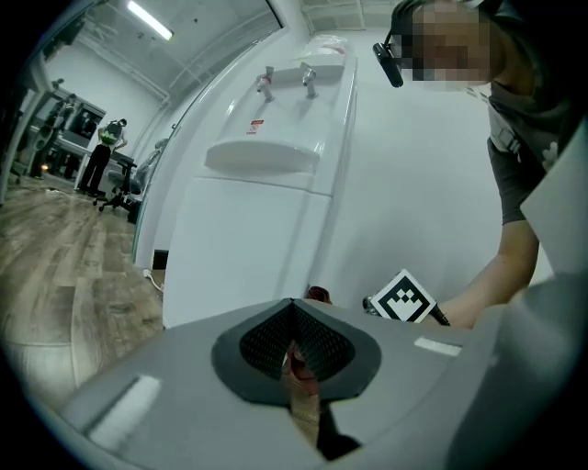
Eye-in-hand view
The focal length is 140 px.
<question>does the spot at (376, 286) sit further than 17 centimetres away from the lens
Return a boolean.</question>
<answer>True</answer>
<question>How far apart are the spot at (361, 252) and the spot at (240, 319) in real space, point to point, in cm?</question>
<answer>Approximately 39.6 centimetres.</answer>
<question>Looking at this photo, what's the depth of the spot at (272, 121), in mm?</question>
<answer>Approximately 238 millimetres.</answer>
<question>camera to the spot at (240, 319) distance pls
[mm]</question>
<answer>Approximately 73 millimetres.</answer>
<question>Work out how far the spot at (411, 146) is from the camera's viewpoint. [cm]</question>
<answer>Approximately 37.1 centimetres.</answer>
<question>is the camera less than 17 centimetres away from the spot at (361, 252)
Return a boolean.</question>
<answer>False</answer>
